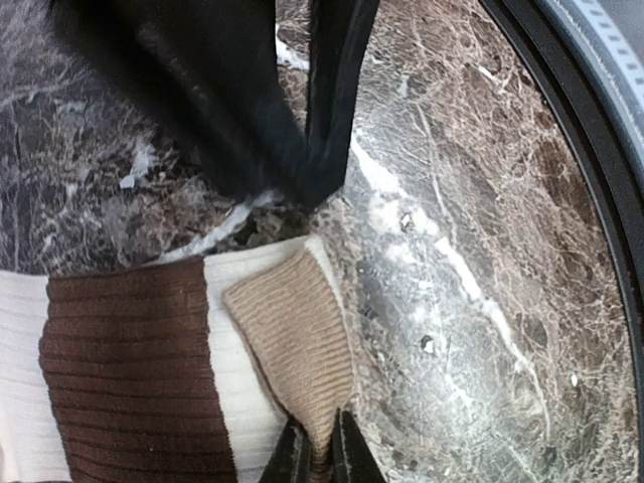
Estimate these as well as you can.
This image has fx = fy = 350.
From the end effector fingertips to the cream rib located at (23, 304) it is 4.5 inches.
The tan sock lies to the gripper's left.
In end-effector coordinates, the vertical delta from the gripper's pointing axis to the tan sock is 1.2 inches up.
